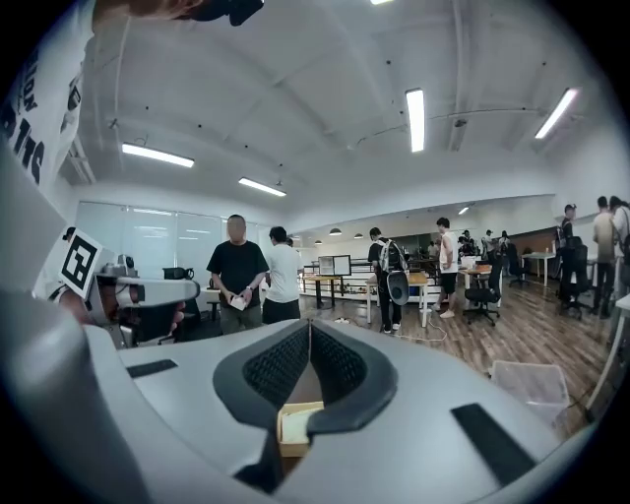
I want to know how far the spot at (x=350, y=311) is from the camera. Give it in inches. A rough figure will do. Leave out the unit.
120

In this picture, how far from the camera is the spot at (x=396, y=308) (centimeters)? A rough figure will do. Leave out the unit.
210

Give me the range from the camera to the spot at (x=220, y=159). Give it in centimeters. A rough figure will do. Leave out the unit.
286

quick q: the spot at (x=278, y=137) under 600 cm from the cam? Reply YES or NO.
YES

